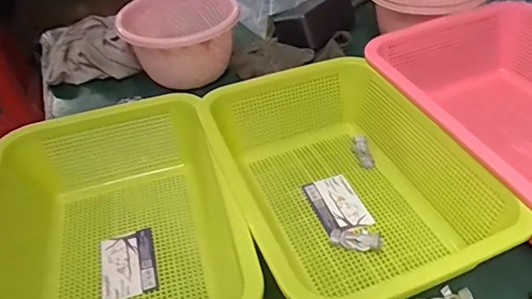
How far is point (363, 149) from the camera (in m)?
0.488
